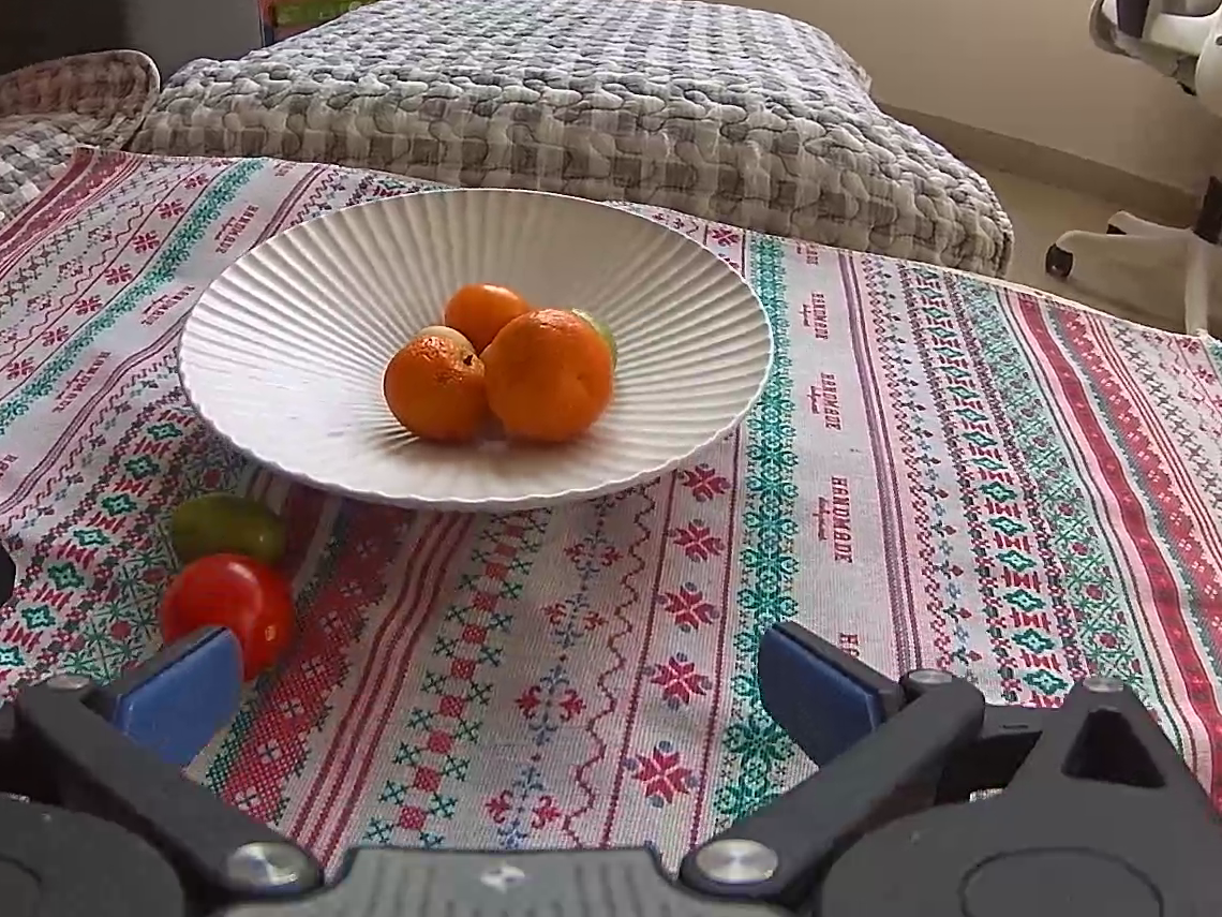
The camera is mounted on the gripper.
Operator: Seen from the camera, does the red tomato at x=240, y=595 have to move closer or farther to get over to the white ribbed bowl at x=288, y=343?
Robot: Farther.
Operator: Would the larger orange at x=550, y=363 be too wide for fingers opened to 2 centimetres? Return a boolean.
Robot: True
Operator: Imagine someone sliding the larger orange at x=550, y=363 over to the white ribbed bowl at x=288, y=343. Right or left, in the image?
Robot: Left.
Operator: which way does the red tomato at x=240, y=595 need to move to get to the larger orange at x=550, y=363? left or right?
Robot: Right.
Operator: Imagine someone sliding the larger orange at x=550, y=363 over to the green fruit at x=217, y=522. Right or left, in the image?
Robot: Left.
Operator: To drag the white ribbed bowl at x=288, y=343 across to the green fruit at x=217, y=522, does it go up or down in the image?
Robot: Down.
